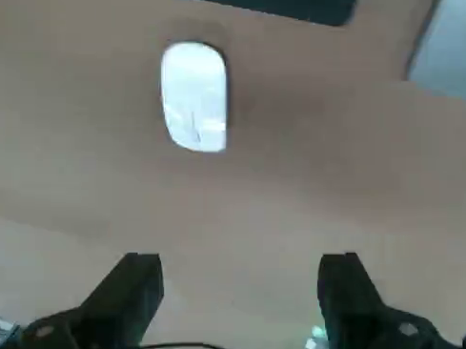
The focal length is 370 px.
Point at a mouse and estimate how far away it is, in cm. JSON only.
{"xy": [192, 68], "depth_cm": 31.1}
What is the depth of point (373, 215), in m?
0.398
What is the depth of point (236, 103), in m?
0.344
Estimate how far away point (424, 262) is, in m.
0.427
